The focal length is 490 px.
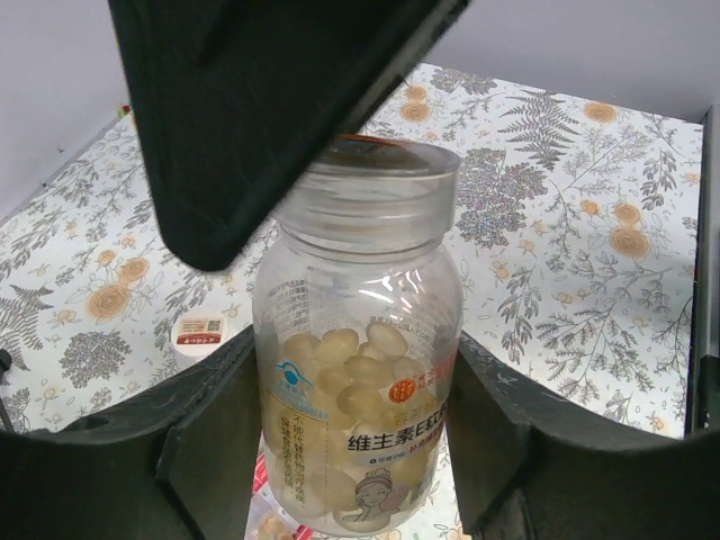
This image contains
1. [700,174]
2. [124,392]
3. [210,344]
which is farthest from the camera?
[700,174]

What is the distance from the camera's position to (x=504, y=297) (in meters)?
0.465

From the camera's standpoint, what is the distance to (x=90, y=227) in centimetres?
53.3

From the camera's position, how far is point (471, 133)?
0.607 m

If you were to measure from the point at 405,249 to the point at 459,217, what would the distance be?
446 millimetres

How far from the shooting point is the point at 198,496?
8.2cm

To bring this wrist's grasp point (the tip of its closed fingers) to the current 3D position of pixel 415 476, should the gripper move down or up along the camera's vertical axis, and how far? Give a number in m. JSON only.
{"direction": "down", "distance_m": 0.028}

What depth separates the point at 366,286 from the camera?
96 millimetres

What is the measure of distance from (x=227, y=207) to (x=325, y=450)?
5.9 centimetres

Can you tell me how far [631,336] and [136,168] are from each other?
572 millimetres

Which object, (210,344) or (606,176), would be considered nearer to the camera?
(210,344)

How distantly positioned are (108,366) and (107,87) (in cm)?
40.9

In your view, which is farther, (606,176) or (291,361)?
(606,176)

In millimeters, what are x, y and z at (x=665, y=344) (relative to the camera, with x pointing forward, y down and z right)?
(431, 67, 275)

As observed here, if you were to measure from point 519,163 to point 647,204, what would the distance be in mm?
146

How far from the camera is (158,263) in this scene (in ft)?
1.643

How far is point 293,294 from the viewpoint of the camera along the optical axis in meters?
0.100

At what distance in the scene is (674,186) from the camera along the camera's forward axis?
1.783ft

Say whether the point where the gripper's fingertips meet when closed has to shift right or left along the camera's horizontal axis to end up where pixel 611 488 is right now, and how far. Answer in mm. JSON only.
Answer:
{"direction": "right", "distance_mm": 28}

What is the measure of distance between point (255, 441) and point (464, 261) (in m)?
0.394

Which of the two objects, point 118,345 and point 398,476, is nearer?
point 398,476

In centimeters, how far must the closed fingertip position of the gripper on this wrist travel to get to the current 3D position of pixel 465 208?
41.1

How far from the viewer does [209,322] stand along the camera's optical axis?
33.6 centimetres

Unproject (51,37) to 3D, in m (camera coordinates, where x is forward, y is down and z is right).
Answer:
(0.552, -0.267, -0.354)

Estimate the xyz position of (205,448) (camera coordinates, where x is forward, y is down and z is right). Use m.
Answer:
(0.085, 0.031, -0.027)

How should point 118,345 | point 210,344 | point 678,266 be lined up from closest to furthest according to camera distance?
1. point 210,344
2. point 118,345
3. point 678,266

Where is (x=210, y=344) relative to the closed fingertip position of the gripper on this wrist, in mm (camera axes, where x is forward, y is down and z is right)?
(177, 30, -99)
